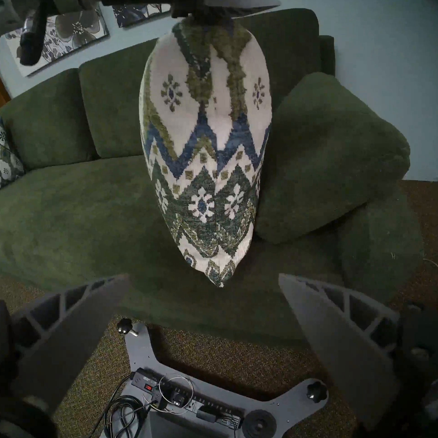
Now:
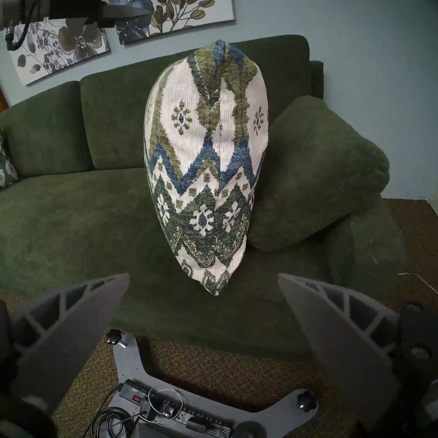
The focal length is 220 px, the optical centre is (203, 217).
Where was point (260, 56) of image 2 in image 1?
[266, 31]
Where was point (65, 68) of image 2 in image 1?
[64, 56]
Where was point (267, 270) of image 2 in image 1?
[275, 262]
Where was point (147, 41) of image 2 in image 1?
[146, 22]
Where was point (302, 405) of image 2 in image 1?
[312, 396]
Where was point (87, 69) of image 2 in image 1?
[86, 55]
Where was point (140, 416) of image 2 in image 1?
[151, 406]
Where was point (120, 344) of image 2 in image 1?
[131, 332]
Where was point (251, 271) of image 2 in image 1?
[258, 263]
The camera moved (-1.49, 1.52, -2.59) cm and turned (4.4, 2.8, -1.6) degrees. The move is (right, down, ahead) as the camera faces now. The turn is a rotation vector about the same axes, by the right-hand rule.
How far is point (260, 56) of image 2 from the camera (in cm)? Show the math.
Same point in image 1: (266, 31)
Lens distortion: too large to triangulate
Estimated depth: about 70.2 cm
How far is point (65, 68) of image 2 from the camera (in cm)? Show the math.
Same point in image 1: (64, 56)
Lens distortion: too large to triangulate
Estimated depth: about 120.7 cm
